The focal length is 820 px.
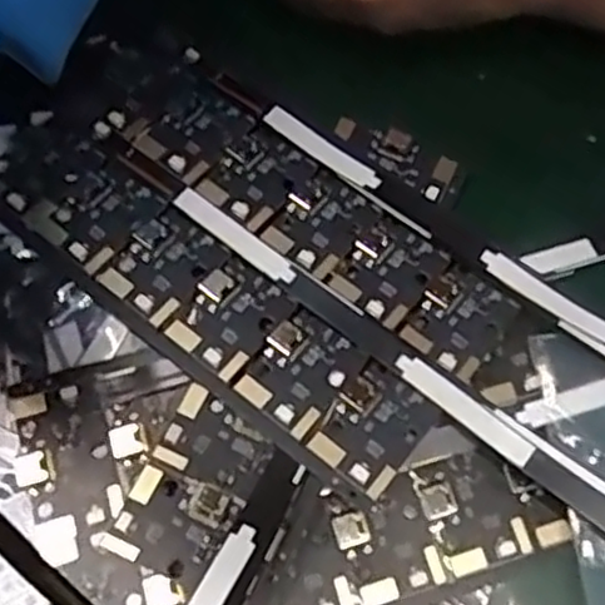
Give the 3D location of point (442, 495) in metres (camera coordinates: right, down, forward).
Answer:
(0.034, 0.046, 0.196)

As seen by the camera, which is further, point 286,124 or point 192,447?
point 286,124

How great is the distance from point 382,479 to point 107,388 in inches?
2.80

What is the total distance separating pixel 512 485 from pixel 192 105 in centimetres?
13.4

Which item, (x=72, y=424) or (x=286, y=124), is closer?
(x=72, y=424)

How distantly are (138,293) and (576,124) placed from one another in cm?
13.5

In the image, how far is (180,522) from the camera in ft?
0.61

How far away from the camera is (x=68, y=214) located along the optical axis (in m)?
0.21

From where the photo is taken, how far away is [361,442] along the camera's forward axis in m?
0.19

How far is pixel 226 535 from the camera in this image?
7.31 inches

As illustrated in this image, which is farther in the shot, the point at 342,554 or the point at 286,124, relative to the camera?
the point at 286,124

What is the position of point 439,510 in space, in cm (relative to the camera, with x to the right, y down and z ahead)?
(3.3, 5.0, 19.4)

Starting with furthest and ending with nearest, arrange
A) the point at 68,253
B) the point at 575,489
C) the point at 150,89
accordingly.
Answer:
the point at 150,89
the point at 68,253
the point at 575,489

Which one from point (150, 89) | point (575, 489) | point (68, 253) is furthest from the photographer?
point (150, 89)

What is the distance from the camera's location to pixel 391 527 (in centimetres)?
19.5

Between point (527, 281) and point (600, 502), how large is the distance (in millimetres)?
58

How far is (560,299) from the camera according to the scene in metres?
0.21

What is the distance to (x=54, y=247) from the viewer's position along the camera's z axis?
0.692 ft

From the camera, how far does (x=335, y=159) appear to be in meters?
0.22

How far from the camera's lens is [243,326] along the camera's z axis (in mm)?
204

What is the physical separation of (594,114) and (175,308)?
13.4cm

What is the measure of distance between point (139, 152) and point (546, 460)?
13.2 centimetres

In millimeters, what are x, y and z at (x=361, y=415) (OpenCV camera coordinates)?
(14, 27, 195)
